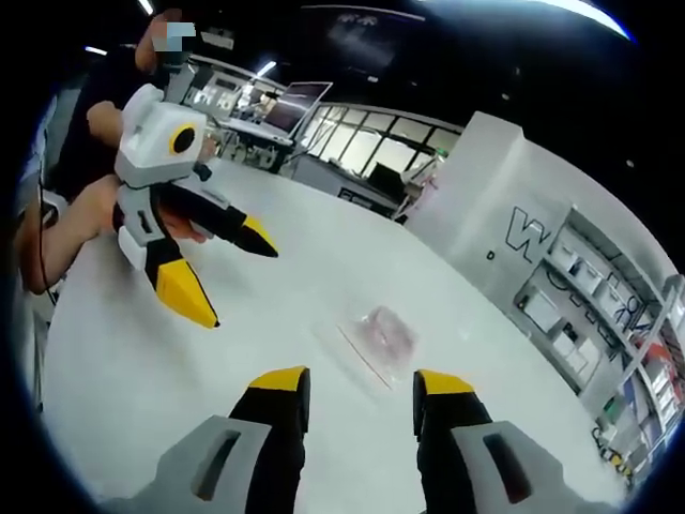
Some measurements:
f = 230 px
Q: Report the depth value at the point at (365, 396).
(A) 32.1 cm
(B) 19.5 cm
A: B
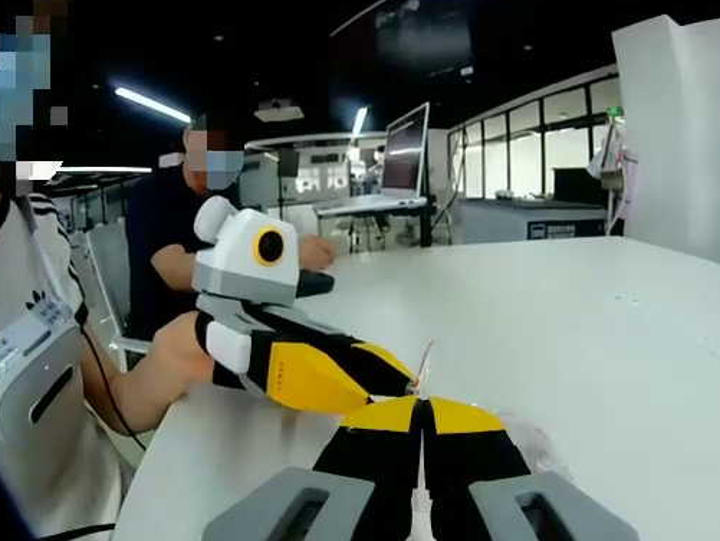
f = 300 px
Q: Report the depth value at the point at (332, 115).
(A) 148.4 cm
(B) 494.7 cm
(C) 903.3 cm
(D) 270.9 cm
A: B
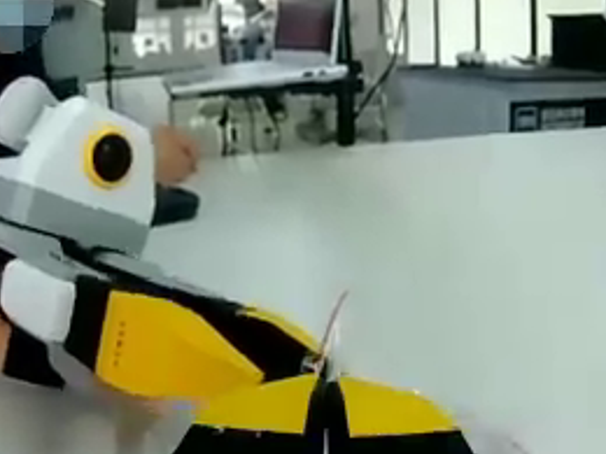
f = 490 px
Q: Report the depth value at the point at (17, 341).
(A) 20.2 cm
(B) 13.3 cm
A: A
